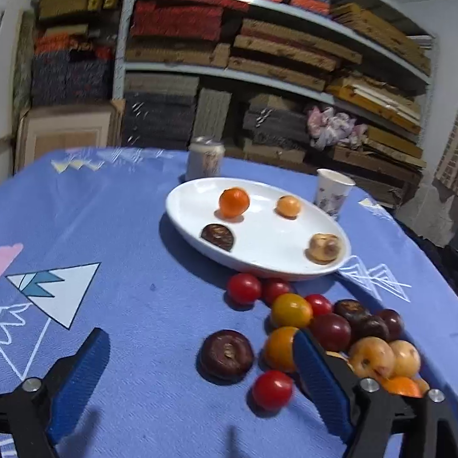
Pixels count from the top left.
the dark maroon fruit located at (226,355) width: 4.0 cm
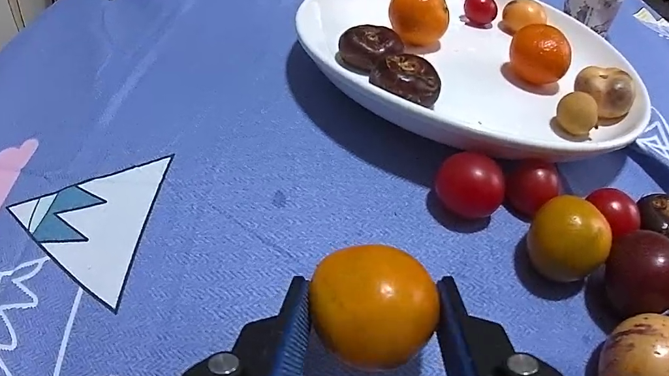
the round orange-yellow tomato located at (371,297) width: 3.5 cm
